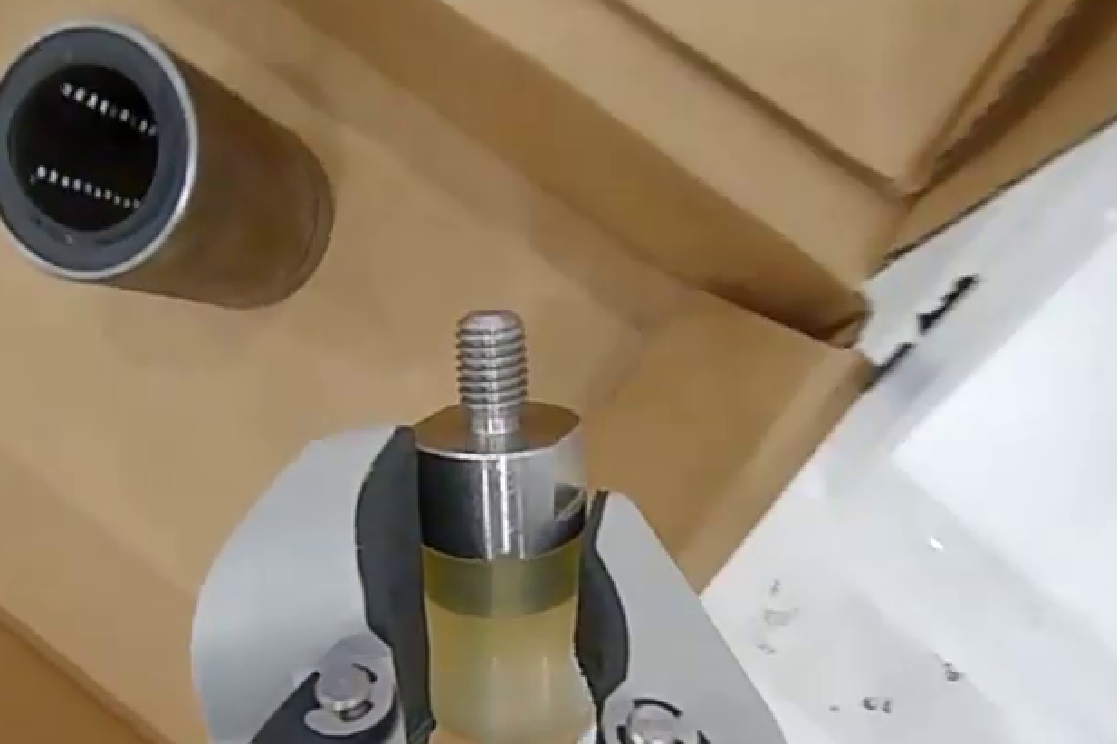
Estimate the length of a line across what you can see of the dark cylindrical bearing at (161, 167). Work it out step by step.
Actual span ≈ 4.8 cm
Edge pixels: (87, 280), (217, 84)
Span in pixels = √((217 − 87)² + (280 − 84)²) = 235 px
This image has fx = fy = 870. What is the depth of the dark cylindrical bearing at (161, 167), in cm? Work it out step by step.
Distance = focal length × actual span ÷ span in pixels = 870 × 4.8 ÷ 235 = 17.8 cm
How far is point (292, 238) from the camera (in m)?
0.218
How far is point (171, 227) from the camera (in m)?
0.171
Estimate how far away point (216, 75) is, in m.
0.238
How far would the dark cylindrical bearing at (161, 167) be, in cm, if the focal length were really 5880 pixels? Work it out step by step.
Distance = focal length × actual span ÷ span in pixels = 5880 × 4.8 ÷ 235 = 120.1 cm
